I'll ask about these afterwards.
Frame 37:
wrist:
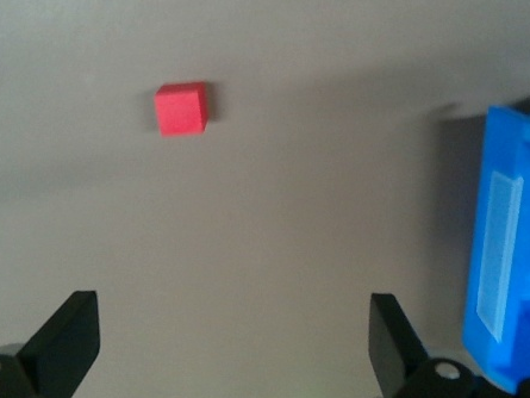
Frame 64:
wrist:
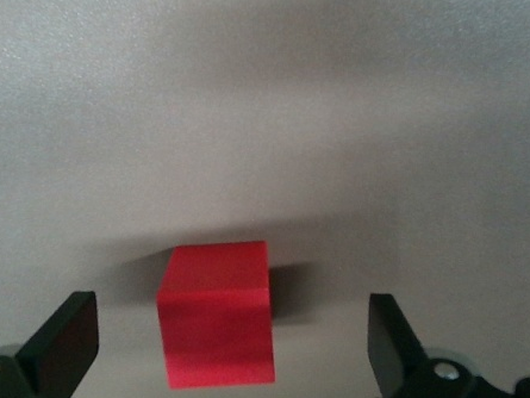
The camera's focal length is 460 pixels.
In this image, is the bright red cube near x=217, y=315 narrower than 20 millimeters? no
